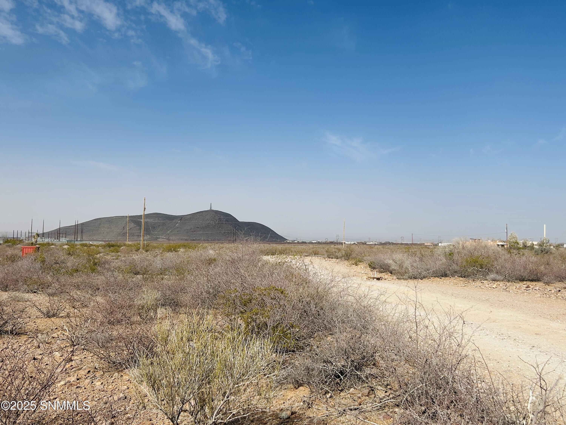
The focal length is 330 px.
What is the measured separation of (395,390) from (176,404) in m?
2.35

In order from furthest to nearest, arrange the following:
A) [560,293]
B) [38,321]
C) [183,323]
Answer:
[560,293] > [38,321] > [183,323]

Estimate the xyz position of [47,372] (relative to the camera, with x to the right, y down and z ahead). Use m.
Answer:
(-3.14, 2.13, 4.37)

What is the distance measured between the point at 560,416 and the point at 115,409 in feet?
15.0

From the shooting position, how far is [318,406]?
12.1 feet

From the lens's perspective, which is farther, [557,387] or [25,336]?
[25,336]

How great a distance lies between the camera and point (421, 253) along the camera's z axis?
67.8 feet

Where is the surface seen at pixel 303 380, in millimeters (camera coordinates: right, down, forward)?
(262, 2114, 4113)

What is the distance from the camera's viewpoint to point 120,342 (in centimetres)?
497

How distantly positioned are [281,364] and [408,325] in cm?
209

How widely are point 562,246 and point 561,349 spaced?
132 feet

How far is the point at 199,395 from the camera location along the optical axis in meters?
3.20

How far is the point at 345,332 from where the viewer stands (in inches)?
178

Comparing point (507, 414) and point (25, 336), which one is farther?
point (25, 336)

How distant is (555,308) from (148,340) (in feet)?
35.3

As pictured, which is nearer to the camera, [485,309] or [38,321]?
[38,321]

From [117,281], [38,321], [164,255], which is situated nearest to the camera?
[38,321]

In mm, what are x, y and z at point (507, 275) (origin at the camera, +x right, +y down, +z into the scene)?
(9279, 2595, 13500)

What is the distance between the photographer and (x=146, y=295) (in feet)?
25.8

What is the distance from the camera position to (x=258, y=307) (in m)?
5.74

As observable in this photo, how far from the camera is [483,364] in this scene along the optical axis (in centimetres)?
497

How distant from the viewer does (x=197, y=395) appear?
3.17 metres

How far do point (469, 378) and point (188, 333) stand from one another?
3127 millimetres
